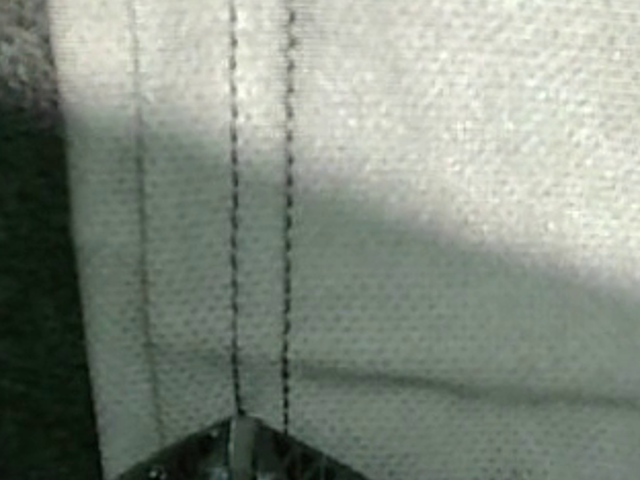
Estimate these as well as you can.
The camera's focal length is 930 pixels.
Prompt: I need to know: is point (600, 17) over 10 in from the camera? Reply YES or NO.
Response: NO.

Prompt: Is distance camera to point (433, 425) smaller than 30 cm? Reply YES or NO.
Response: YES.

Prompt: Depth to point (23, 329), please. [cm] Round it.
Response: About 13 cm.

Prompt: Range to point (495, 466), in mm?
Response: About 131 mm.

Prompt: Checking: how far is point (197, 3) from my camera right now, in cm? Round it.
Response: About 12 cm.

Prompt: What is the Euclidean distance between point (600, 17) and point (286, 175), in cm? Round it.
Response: About 5 cm.

